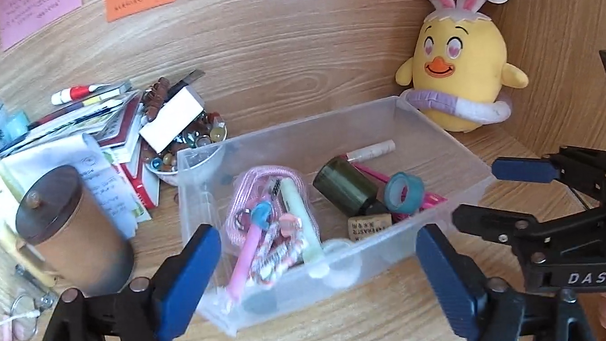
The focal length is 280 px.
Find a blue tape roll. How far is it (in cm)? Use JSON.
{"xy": [400, 182], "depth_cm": 25.2}
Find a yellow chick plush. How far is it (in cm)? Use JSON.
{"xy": [457, 68], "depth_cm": 30.8}
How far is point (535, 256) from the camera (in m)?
0.090
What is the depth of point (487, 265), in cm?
21.6
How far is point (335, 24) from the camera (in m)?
0.350
